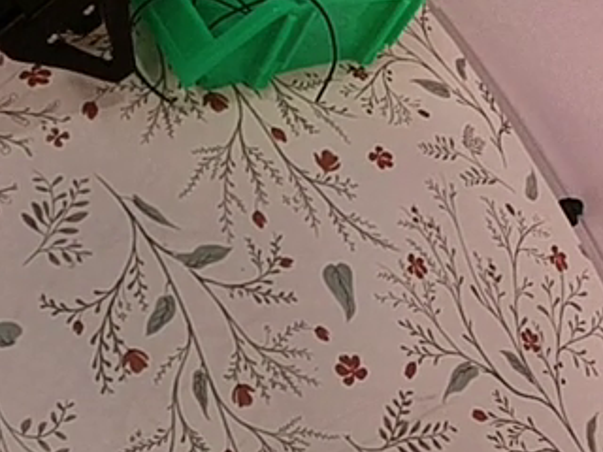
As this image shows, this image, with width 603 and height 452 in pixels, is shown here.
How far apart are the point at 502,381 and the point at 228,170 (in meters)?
0.199

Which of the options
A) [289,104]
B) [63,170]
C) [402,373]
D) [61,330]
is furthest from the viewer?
[289,104]

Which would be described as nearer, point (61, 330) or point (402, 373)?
point (61, 330)

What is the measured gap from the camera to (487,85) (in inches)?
20.28

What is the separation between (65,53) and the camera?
0.287 meters

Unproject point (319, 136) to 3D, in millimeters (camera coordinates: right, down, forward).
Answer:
(11, -54, 391)

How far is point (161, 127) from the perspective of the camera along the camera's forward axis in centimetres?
35.0

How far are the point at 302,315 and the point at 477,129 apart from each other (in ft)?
0.713

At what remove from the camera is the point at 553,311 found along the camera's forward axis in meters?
0.402

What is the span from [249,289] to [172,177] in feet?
0.239

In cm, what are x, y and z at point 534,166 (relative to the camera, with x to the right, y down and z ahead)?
(17.6, -4.7, 46.4)

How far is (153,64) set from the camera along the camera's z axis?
0.370 m

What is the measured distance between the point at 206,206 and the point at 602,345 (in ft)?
0.929

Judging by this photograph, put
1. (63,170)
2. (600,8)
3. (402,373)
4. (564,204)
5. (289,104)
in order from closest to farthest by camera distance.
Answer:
(63,170) → (402,373) → (289,104) → (600,8) → (564,204)

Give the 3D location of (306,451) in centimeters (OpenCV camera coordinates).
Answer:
(0.4, 10.6, 29.2)

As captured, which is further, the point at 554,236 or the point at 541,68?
the point at 541,68

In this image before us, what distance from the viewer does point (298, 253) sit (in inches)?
13.52

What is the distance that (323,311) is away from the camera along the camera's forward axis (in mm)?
332

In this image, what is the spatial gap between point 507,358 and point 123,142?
0.833 ft

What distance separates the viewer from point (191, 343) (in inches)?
11.65

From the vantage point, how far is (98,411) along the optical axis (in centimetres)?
26.3

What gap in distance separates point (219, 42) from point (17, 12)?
0.368 feet
